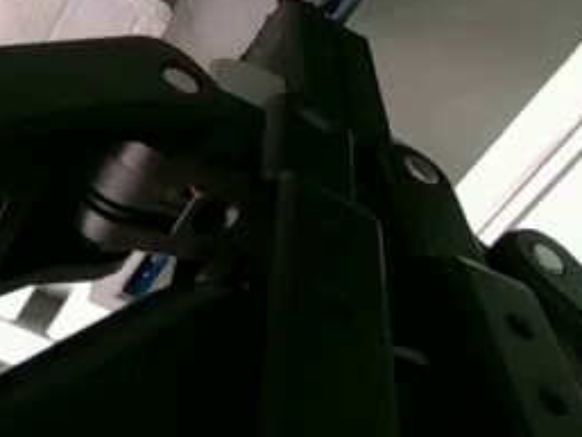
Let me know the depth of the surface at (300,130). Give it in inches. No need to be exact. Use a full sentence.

From where the picture was taken, the surface at (300,130) is about 5 in away.

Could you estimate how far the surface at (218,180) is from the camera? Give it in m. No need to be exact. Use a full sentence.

The estimated depth of the surface at (218,180) from the camera is 0.11 m.

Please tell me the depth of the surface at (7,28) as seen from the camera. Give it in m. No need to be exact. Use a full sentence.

Relative to the camera, the surface at (7,28) sits at a depth of 0.17 m.

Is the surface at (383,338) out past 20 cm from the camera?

no

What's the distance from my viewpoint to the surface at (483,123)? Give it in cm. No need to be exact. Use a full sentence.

The distance from the camera to the surface at (483,123) is 19 cm.

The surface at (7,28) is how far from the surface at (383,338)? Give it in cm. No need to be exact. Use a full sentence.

Measured in 3D, the distance from the surface at (383,338) to the surface at (7,28) is 12 cm.

